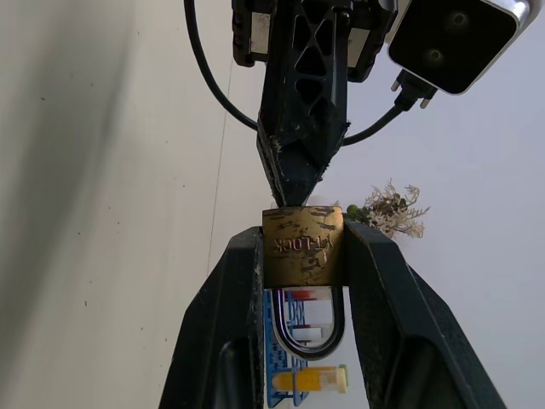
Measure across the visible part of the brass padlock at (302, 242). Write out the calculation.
True span ~ 2.2 cm
Endpoints: (302, 207), (304, 286)
Span in pixels = sqrt((304 - 302)**2 + (286 - 207)**2) = 79 px
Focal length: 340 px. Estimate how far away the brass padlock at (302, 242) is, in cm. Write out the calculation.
Distance = focal length * true span / span in pixels = 340 * 2.2 / 79 = 9.5 cm
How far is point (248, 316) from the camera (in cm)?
6.4
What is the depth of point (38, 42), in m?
0.185
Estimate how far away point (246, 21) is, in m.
0.126
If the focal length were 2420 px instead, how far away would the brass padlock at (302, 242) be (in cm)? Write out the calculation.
Distance = focal length * true span / span in pixels = 2420 * 2.2 / 79 = 67.4 cm
